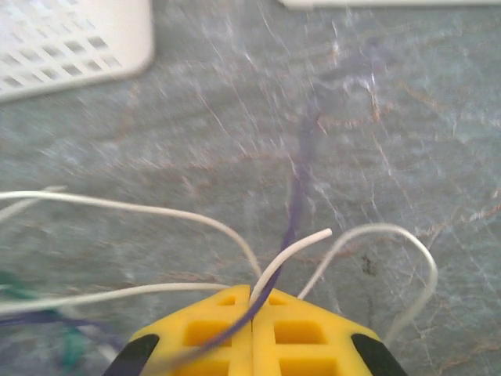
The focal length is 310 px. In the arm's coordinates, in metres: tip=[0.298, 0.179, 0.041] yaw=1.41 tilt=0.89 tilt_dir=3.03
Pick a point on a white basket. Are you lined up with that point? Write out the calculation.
White basket: pixel (59, 45)
Spot straight below the gripper: (259, 307)
Gap right in the picture ≈ -0.091 m
Gap up in the picture ≈ 0.111 m
Picture right, in the arm's axes = (cos(yaw), sin(yaw)) = (cos(1.41), sin(1.41)) = (0.160, 0.987)
Picture up, in the arm's axes = (-sin(yaw), cos(yaw)) = (-0.987, 0.160)
Move = gap right · picture right + gap up · picture up = -0.091 · (0.160, 0.987) + 0.111 · (-0.987, 0.160) = (-0.124, -0.072) m
New position = tip + move = (0.298, 0.179) + (-0.124, -0.072) = (0.174, 0.107) m
Length of the move = √((-0.124)² + (-0.072)²) = 0.143 m
Lined up (within 0.02 m)? 0.143 ≥ 0.02, so no
